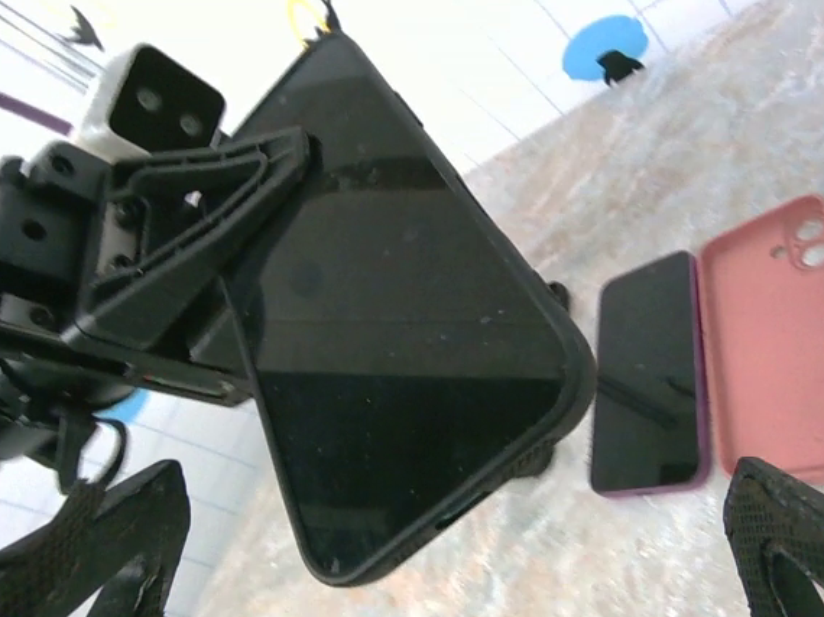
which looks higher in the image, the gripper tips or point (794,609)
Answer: The gripper tips
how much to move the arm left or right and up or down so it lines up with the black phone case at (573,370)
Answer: Right by 0.8 inches, then up by 0.7 inches
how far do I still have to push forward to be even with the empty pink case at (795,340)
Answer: Approximately 6.5 inches
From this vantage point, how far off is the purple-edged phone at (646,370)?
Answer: Approximately 12.9 inches
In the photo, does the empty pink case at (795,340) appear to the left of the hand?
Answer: No
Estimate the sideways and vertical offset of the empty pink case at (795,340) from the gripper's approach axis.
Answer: Right by 6.6 inches, then down by 2.8 inches
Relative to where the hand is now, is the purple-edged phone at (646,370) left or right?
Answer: Right
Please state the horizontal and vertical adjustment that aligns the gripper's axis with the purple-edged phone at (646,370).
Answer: Right by 4.4 inches, then down by 4.5 inches
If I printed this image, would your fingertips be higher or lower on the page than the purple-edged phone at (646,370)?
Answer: Lower
